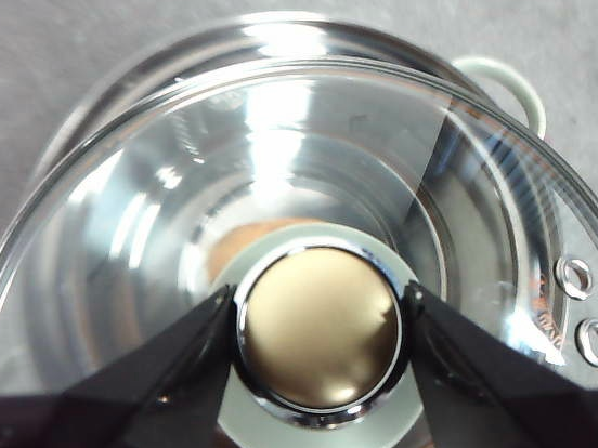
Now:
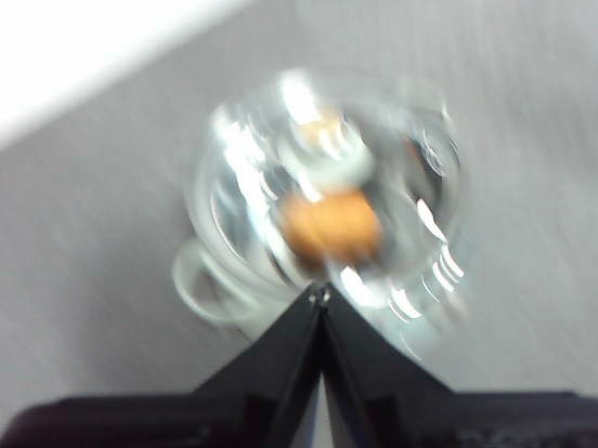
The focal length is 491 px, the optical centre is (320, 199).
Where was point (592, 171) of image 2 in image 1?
out of view
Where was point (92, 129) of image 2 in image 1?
out of view
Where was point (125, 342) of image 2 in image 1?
out of view
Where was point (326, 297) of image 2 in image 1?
on the gripper
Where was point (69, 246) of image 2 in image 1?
out of view
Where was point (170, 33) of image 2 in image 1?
out of view
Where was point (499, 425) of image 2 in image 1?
on the gripper
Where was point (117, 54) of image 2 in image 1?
out of view
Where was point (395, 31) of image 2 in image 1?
out of view
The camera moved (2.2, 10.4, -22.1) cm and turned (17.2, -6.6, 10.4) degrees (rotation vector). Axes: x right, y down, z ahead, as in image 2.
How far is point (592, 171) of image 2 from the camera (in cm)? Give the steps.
In image 1: out of view, so can't triangulate
Estimated depth ≈ 58.1 cm
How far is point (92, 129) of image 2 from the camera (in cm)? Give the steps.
In image 1: out of view, so can't triangulate
Estimated depth ≈ 67.9 cm
